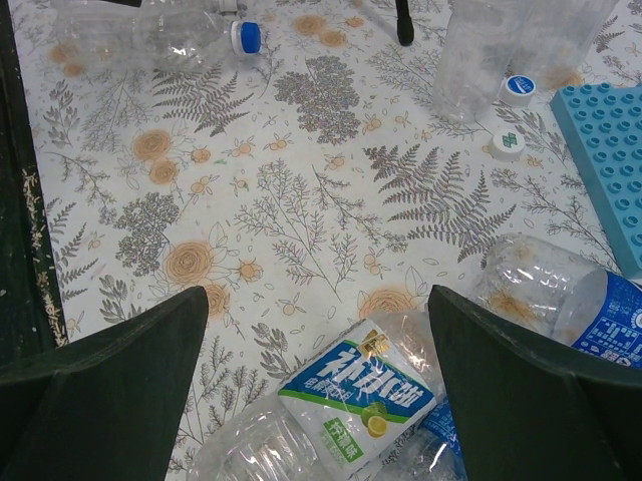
Which piece, left or right, would the blue cap at <251, 32> land in if the picture were sliced top to bottom at a point between the blue-and-white bottle label at <614, 336> and the blue cap at <251, 32>?
A) right
B) left
B
To widen the gap between the blue-and-white bottle label at <614, 336> and the blue cap at <251, 32> by nudging only the blue cap at <251, 32>, which side of the blue cap at <251, 32> do you touch, left or right, in the camera's view?
A) left
B) right
B
